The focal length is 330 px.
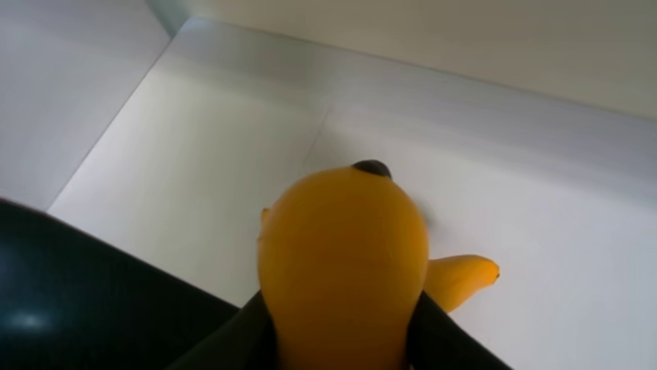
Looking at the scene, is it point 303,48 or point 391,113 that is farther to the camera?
point 303,48

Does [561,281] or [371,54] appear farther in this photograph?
[371,54]

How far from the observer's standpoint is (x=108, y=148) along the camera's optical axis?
10.41 inches

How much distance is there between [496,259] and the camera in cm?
18.9

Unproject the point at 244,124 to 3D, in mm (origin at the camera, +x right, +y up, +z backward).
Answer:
(-60, 47, -255)

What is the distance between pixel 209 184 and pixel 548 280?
0.717 ft

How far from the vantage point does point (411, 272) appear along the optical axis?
7.9cm

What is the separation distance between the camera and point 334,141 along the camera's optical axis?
0.777ft

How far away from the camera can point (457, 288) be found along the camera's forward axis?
0.129 m

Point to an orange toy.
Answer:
[344, 256]

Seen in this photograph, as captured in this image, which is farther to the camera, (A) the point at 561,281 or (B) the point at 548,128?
(B) the point at 548,128

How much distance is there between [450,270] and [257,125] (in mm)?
176

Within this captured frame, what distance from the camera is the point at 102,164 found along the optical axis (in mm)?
258

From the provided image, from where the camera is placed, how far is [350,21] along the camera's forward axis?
0.813ft

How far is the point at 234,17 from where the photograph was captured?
29.6 cm

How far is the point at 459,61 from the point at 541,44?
0.166 ft

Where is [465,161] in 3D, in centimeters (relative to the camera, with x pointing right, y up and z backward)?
(9.3, 1.6, -21.6)

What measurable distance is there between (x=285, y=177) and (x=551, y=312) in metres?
0.173
